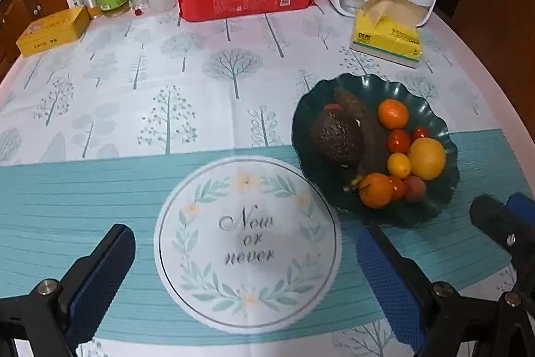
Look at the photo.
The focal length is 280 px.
[request] Claim one: the avocado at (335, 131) is bigger than the dark green wavy plate at (371, 87). Claim two: the dark green wavy plate at (371, 87) is bigger than the avocado. Which claim is false, claim one or claim two?
A) claim one B) claim two
[reply] A
[request] Suppose the yellow tissue pack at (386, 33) gets the label 'larger item' and the dark green wavy plate at (371, 87) gets 'smaller item'. Is that labeling mistaken?
A) yes B) no
[reply] A
[request] In a top-to-bottom list of what's in the photo, would the orange at (391, 110) be placed ahead of the yellow tissue pack?
A) no B) yes
[reply] A
[request] If the gripper ignored the item closer to the image's bottom edge, which of the avocado or the yellow tissue pack would it pick?
A) the avocado B) the yellow tissue pack
[reply] B
